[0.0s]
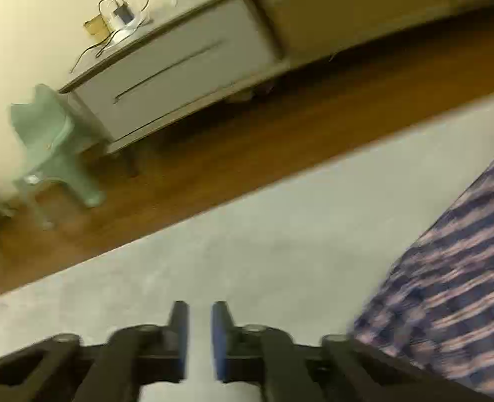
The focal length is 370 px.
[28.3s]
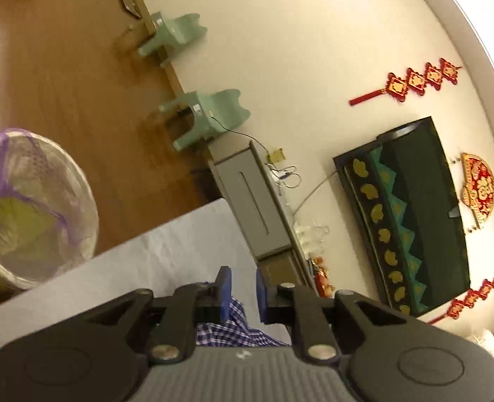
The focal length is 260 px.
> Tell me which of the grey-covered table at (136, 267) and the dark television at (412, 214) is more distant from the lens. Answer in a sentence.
I think the dark television.
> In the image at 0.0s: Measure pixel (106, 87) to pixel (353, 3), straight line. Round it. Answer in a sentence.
It comes to 74 centimetres.
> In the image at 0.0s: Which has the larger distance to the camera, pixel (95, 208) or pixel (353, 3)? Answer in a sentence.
Pixel (95, 208) is the more distant one.
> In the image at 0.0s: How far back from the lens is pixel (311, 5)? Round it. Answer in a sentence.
The camera is 88 centimetres from pixel (311, 5).
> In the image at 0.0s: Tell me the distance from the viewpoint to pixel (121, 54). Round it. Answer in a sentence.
I'd say 95 centimetres.
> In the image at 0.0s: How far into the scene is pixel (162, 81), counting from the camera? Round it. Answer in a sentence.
It's roughly 101 centimetres from the lens.
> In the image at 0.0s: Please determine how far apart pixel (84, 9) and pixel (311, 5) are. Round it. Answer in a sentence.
It's about 78 centimetres.
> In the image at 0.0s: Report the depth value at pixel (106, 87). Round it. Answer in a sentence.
The depth is 101 centimetres.
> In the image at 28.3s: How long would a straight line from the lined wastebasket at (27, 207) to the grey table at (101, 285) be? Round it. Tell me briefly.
roughly 35 centimetres
